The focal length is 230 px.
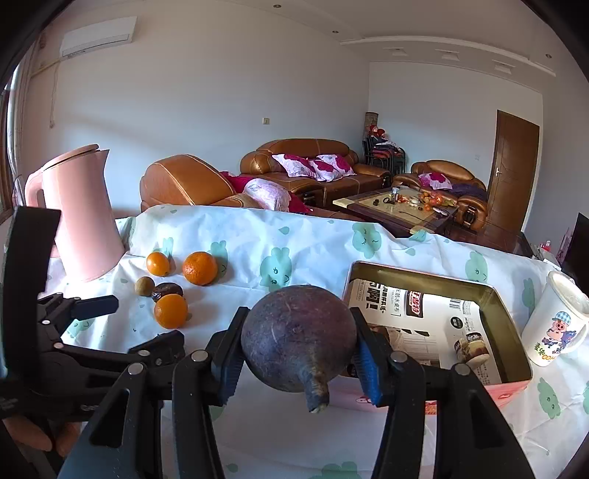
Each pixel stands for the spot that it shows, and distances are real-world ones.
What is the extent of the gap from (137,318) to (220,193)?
101.1 cm

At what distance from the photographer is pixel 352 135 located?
3.740m

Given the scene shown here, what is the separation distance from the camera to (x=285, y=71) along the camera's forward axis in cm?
233.5

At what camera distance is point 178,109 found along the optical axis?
173.6 centimetres

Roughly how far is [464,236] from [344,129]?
2676 mm

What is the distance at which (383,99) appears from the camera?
11.536 ft

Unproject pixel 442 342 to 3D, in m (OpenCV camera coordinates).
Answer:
(0.160, 0.098, 0.197)

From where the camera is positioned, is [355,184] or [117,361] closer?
[117,361]

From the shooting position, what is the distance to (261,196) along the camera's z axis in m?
1.302

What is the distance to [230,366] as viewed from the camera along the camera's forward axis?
7.4 cm

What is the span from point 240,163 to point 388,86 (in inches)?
135.51

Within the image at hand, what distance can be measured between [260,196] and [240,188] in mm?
176

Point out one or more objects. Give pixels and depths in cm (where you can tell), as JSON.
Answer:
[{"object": "open pink box", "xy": [509, 331]}, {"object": "big dark purple-brown round fruit", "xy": [298, 338], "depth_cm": 7.8}, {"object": "white cartoon mug", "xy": [555, 324]}]

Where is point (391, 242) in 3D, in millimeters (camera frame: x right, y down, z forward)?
(125, -15, 280)

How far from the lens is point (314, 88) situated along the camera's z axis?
277.6 centimetres

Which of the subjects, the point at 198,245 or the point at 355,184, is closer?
the point at 198,245

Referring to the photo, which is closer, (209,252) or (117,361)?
(117,361)

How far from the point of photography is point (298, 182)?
6.911 feet
